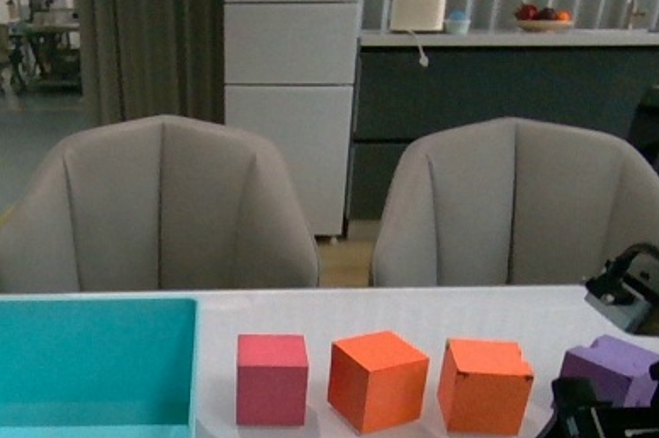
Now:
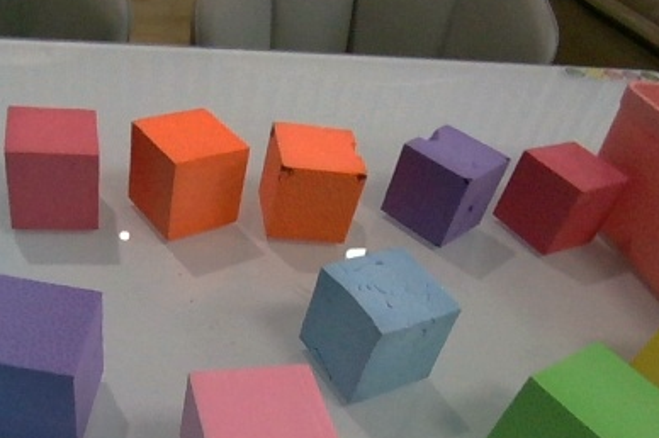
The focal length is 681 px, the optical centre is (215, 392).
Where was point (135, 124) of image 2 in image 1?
[334, 344]
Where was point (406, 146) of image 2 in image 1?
[568, 353]
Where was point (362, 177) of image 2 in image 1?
[530, 378]
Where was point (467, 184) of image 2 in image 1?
[630, 381]
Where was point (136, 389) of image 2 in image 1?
out of view
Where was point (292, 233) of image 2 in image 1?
[470, 427]
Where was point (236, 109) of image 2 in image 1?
[413, 333]
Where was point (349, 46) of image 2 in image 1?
[509, 280]
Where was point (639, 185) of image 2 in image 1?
out of view
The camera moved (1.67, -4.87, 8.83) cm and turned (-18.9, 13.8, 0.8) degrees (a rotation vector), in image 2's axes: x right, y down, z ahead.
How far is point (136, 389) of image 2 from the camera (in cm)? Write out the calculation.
Same point in image 1: out of view, so can't triangulate
Depth by eye ≈ 38.6 cm
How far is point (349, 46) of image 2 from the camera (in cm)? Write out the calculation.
Same point in image 1: (509, 280)
Lens distortion: small
Without the rotation = (509, 280) rotated by (18.9, -13.8, -0.8) degrees = (347, 41)
Shift in y = 41 − 46 = -5 px, too small to triangulate
Depth by eye ≈ 94.3 cm
